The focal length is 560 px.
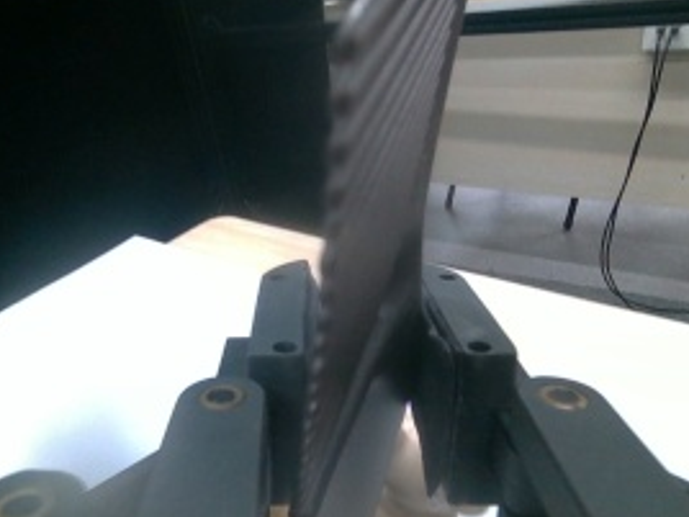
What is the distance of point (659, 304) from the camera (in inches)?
54.30

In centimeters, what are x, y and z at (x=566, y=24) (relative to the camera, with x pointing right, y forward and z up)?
(33.4, 87.3, 35.3)

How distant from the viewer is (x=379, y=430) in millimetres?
87

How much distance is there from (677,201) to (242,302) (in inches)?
46.91

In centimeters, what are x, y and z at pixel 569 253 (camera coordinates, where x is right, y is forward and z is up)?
(63.2, 162.1, 1.4)

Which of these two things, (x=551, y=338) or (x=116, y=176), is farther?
(x=116, y=176)

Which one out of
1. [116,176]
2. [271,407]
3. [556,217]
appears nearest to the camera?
[271,407]

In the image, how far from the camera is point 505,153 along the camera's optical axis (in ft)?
4.740

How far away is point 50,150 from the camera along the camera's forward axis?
1251mm

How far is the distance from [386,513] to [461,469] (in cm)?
8.1

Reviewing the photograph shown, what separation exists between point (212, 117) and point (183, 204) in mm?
269

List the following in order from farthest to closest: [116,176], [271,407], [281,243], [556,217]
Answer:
[556,217] > [116,176] > [281,243] > [271,407]

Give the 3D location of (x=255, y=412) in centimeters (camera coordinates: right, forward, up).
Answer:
(-1.1, 6.6, -1.9)

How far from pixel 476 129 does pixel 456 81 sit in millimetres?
133

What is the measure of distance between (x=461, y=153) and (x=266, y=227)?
1069mm

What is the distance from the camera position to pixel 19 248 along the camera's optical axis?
122.6 centimetres

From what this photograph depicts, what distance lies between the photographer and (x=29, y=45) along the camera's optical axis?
118.6 centimetres

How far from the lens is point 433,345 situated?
0.083 m

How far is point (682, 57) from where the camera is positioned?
113.2 cm

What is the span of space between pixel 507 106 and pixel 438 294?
1.392 m

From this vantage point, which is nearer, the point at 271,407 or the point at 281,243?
the point at 271,407

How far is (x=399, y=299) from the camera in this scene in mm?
80

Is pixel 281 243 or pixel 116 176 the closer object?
pixel 281 243
